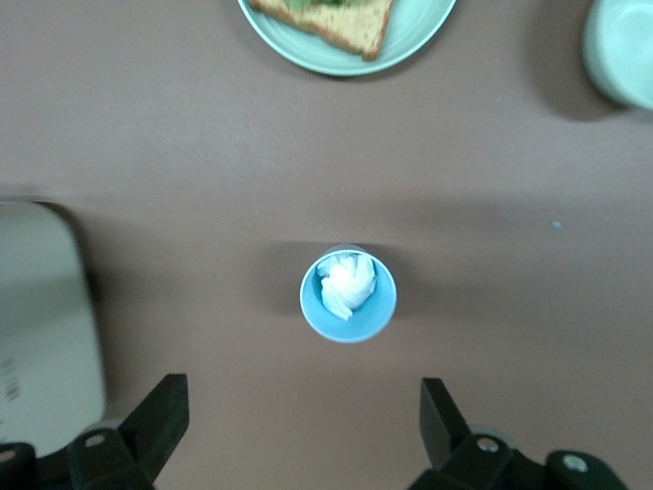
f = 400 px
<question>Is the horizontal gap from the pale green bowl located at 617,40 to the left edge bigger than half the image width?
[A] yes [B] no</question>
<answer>[A]</answer>
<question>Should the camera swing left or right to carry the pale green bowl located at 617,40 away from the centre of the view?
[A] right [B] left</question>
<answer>[B]</answer>
